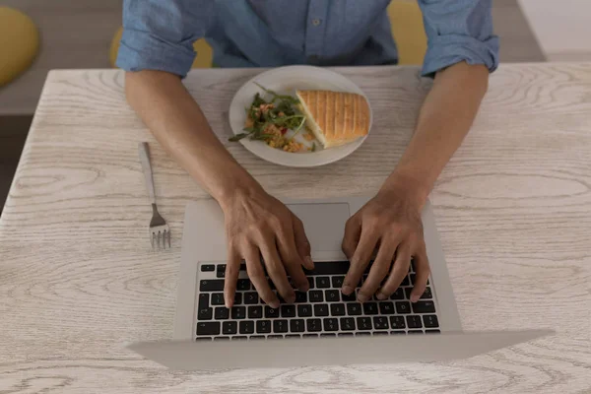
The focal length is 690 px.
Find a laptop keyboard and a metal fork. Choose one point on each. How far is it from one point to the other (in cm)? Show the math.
Laptop keyboard: pixel (308, 308), depth ≈ 81.2 cm
Metal fork: pixel (157, 218), depth ≈ 88.5 cm
Difference across the image ≈ 21.9 cm
Depth difference = 88.5 - 81.2 = 7.3 cm
Total distance = sqrt(difference across the image^2 + depth difference^2) = sqrt(21.9^2 + 7.3^2) = 23.1 cm
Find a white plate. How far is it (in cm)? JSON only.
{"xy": [289, 88], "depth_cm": 101.8}
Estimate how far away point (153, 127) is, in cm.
94.4
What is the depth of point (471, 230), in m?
0.890
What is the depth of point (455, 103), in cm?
97.0
